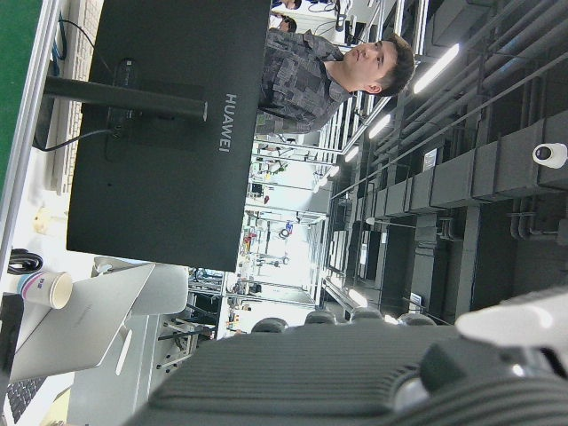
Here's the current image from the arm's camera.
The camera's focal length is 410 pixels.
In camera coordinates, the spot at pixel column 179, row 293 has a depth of 1559 mm.
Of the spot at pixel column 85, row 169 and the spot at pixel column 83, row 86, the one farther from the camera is the spot at pixel column 85, row 169.
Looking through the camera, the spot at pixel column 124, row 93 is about 659 mm away.
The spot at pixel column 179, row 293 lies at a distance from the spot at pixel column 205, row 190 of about 930 mm.
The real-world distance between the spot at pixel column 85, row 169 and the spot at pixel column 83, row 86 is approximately 164 mm.
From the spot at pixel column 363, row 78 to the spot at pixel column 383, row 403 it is 1482 mm.
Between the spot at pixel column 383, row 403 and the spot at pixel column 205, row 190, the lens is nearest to the spot at pixel column 383, row 403.
